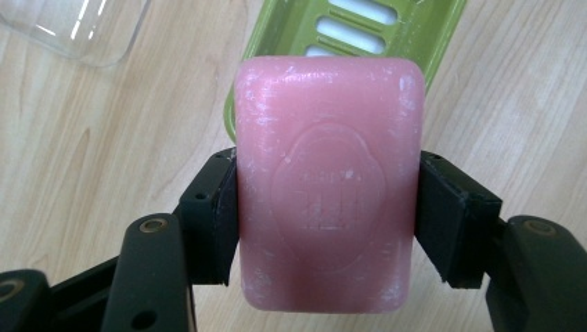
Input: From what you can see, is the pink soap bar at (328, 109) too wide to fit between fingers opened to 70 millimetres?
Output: nope
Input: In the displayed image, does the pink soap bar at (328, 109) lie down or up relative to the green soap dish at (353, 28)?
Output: down
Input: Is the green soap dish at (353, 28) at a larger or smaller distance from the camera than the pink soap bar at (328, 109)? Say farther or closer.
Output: farther
